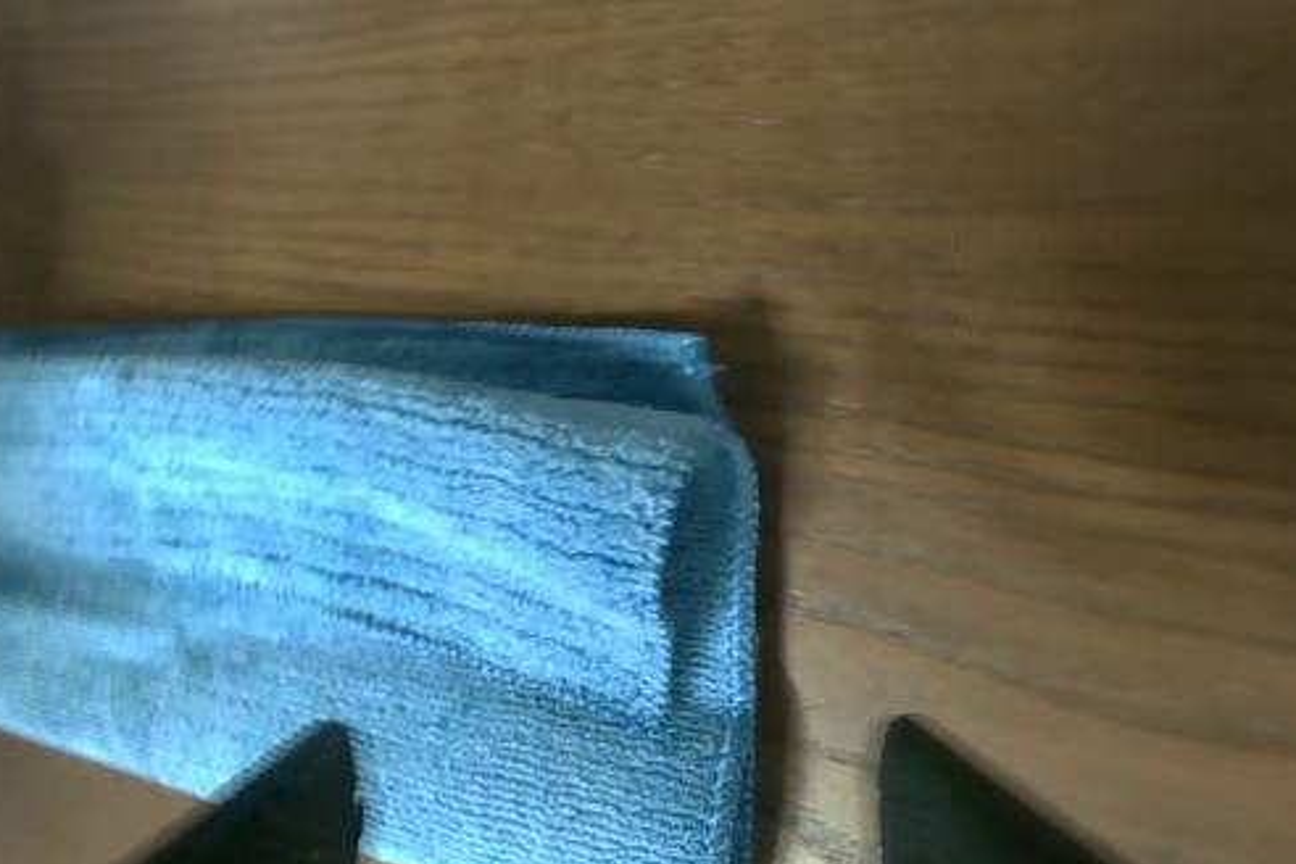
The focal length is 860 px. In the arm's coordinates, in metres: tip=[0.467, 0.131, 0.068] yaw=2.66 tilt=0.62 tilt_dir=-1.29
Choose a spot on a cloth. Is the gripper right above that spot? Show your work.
Cloth: pixel (383, 525)
Spot straight below the gripper: (783, 656)
Gap right in the image ≈ -0.081 m
Gap up in the image ≈ 0.023 m
Image right, in the arm's axes = (cos(yaw), sin(yaw)) = (cos(2.66), sin(2.66)) = (-0.886, 0.463)
Image up, in the arm's axes = (-sin(yaw), cos(yaw)) = (-0.463, -0.886)
Move = gap right × image right + gap up × image up = -0.081 × (-0.886, 0.463) + 0.023 × (-0.463, -0.886) = (0.061, -0.058) m
Goal = tip + move = (0.467, 0.131) + (0.061, -0.058) = (0.528, 0.073) m
Length of the move = √(0.061² + (-0.058)²) = 0.084 m
Lined up (within 0.02 m)? 0.084 ≥ 0.02, so no
